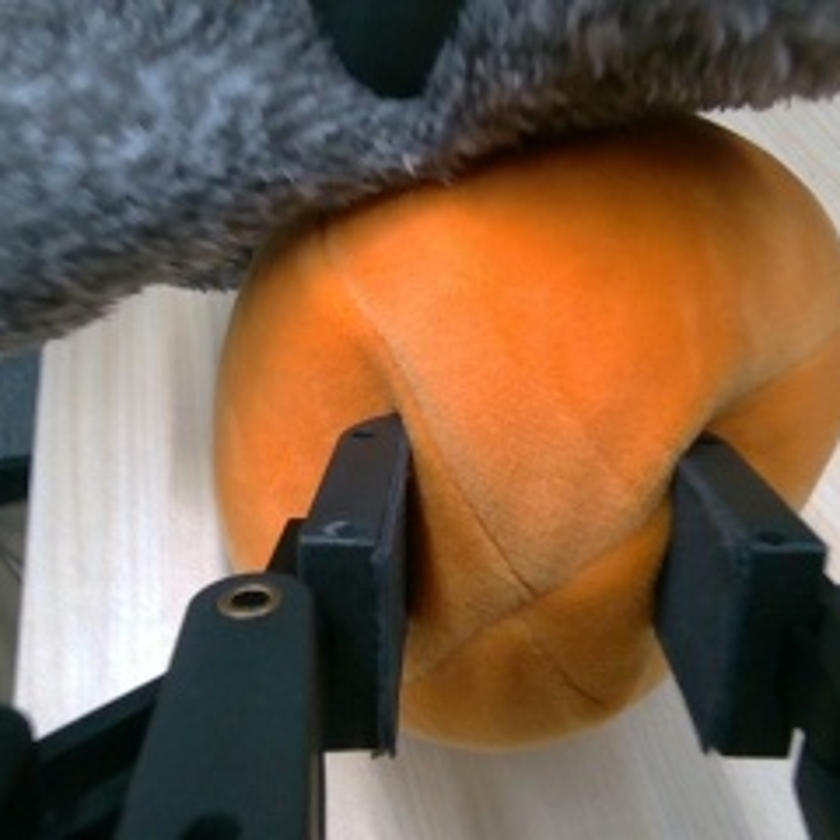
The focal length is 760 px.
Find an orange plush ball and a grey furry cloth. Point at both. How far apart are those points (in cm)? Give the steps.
Orange plush ball: pixel (589, 306), depth ≈ 8.2 cm
Grey furry cloth: pixel (138, 131), depth ≈ 10.5 cm
Difference in the image plane ≈ 6.4 cm
Depth difference = 10.5 - 8.2 = 2.3 cm
Distance = √(difference in the image plane² + depth difference²) = √(6.4² + 2.3²) = 6.8 cm
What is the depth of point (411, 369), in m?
0.085
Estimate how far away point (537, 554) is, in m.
0.085
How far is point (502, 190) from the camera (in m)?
0.085
